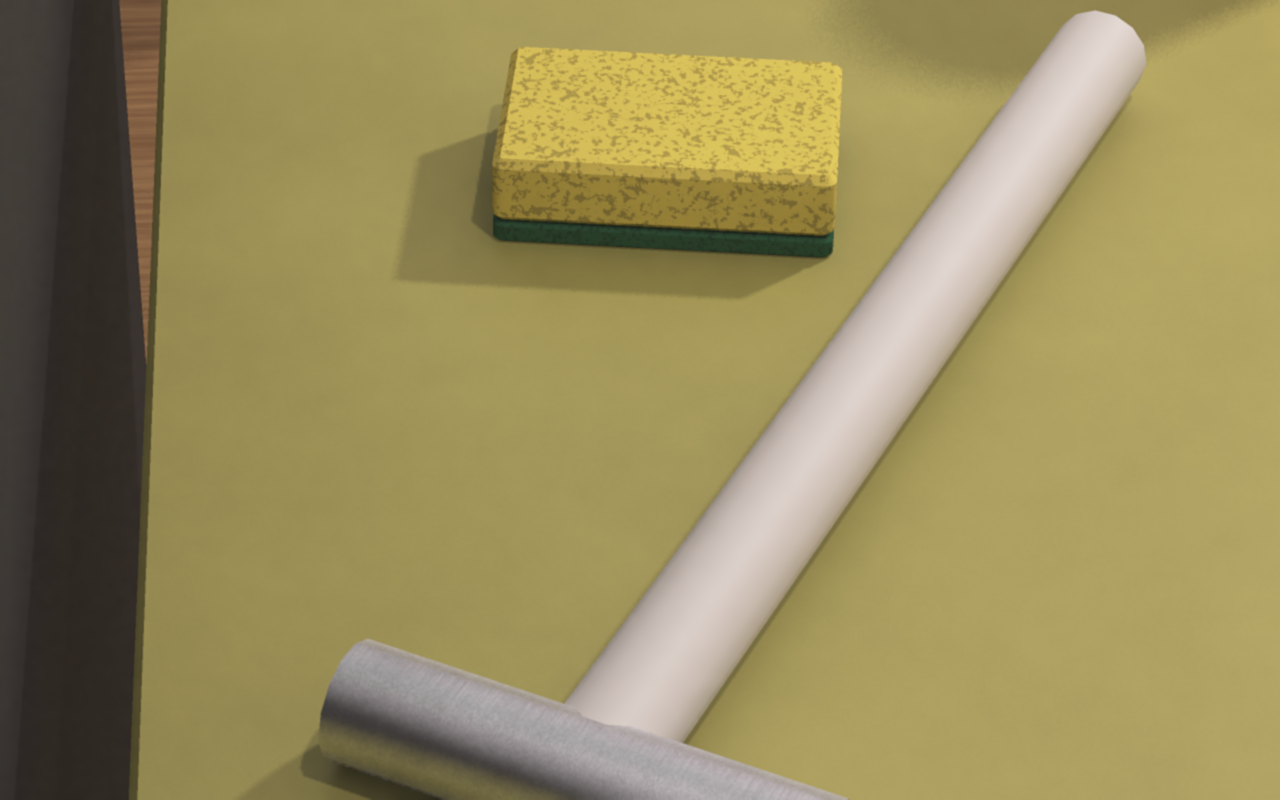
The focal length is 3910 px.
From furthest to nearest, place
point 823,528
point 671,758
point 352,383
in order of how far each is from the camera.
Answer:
point 352,383 > point 823,528 > point 671,758

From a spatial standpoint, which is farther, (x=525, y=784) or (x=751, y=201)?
(x=751, y=201)

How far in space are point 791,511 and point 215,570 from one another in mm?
130

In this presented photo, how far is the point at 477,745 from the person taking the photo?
801 millimetres

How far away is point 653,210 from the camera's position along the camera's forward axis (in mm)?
972

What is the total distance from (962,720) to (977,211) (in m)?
0.159

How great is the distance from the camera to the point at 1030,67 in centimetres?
105.0

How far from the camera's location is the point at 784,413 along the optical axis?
89.0cm

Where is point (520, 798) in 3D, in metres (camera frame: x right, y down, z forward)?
(-0.024, 0.081, 0.799)

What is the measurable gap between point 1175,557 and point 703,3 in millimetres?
257

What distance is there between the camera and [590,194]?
97.0cm

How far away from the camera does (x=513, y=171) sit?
38.10 inches

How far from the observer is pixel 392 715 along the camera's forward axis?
0.807 m

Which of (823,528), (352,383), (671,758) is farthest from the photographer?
(352,383)

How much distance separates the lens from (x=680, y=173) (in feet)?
3.169

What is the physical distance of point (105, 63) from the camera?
1249mm

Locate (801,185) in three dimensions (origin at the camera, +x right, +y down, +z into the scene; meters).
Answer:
(0.040, -0.053, 0.964)

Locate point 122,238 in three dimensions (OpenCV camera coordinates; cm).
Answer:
(-17.3, -5.4, 130.9)

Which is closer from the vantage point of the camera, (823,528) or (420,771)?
(420,771)

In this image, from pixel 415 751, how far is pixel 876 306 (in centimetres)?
18.0

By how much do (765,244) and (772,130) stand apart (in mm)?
29

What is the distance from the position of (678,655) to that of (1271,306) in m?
0.220

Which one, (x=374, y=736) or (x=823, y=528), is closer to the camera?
(x=374, y=736)
